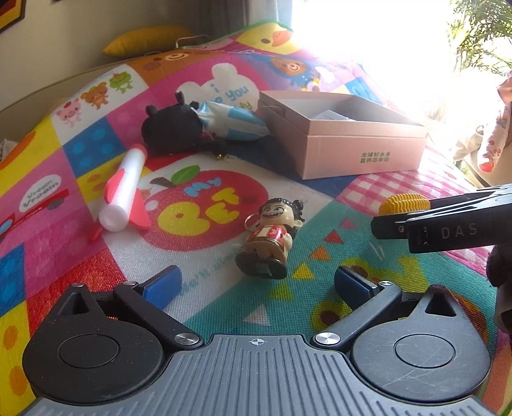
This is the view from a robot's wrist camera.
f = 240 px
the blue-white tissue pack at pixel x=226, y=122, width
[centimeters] 4.8
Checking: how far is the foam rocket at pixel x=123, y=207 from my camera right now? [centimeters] 17.8
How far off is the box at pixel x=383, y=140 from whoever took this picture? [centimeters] 25.0
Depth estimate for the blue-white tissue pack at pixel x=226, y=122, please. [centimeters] 31.2
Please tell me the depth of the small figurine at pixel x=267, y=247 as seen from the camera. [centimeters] 14.4
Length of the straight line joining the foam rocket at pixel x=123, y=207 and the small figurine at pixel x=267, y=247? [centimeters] 12.4
